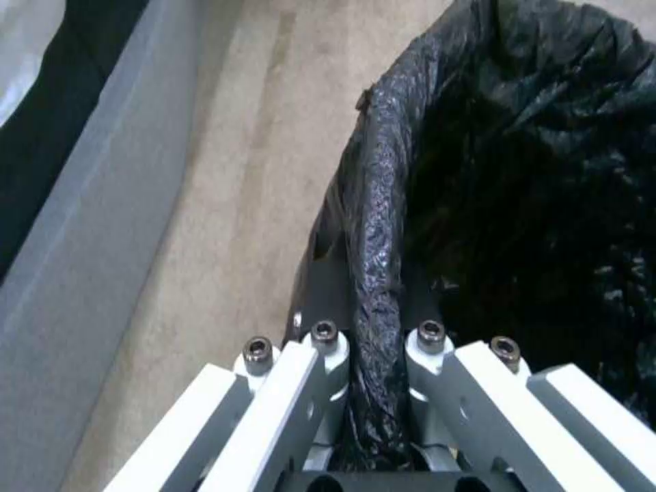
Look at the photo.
**Question:** When you look at this picture and think about how far things are from the camera, which would you say is nearer, point 104,26 or point 227,69?
**Answer:** Point 104,26.

**Question:** Compared to point 602,70, how much farther from the lens is point 236,298? Use mm. Roughly is fine.
**Answer:** Something like 384 mm.

**Question:** What distance separates point 113,417 from the camera? Use mm. Roughly is fine.
**Answer:** The depth is 476 mm.

**Question:** Could you estimate how far point 280,291 is from the camera? Use mm. Roughly is fine.
**Answer:** Roughly 535 mm from the viewpoint.

**Question:** What's the camera depth reading for point 154,74? Use mm. Roughly is fine.
**Answer:** I'd say 577 mm.

**Question:** distance from point 154,74 to point 113,417? Use mm. Roughly is fine.
**Answer:** Roughly 421 mm in a straight line.

**Question:** Please determine how far apart point 236,298 and point 602,70 are. Use mm. Roughly is fine.
**Answer:** The distance is about 489 mm.

